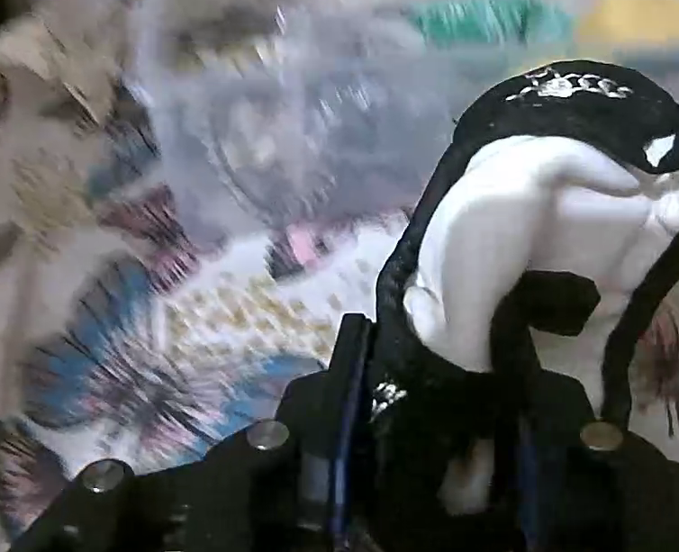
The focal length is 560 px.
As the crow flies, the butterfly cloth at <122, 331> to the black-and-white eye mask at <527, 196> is 13.3 centimeters.
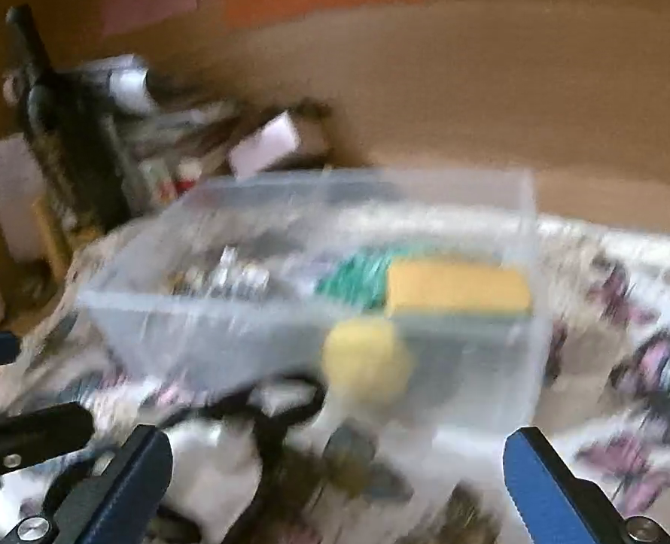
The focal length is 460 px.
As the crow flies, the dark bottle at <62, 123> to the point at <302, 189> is 22.4 centimeters.
